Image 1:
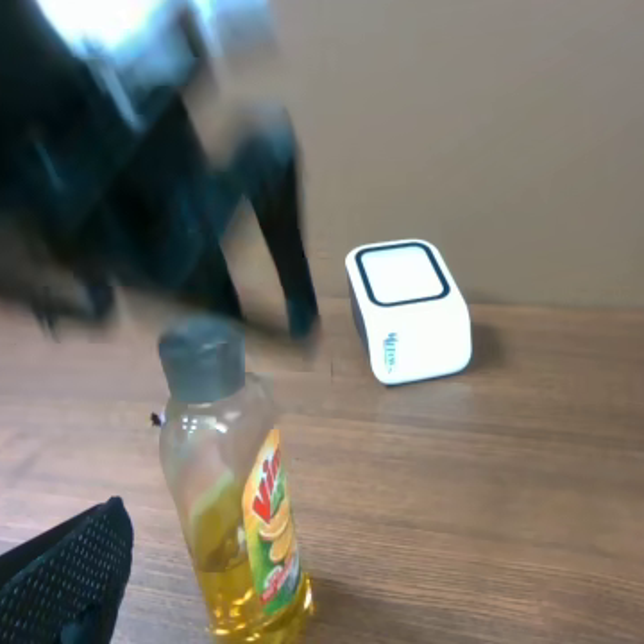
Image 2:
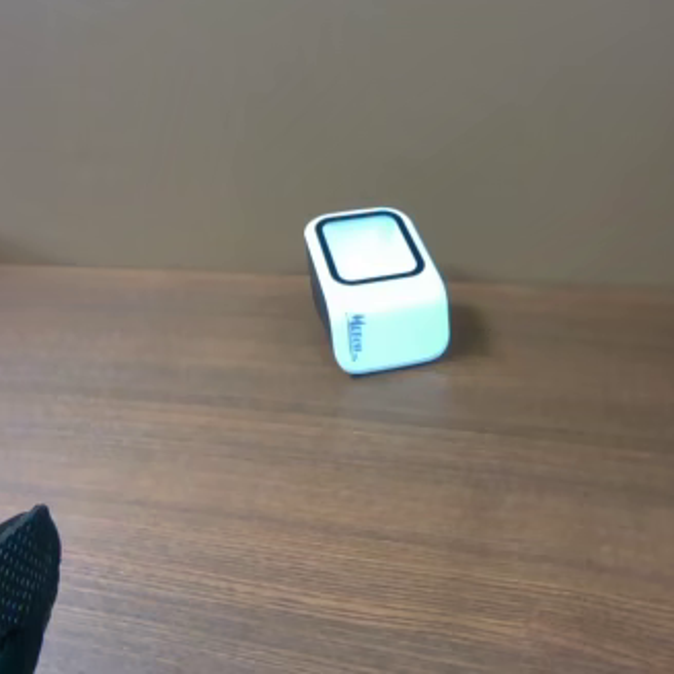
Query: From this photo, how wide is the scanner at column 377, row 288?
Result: 93 mm
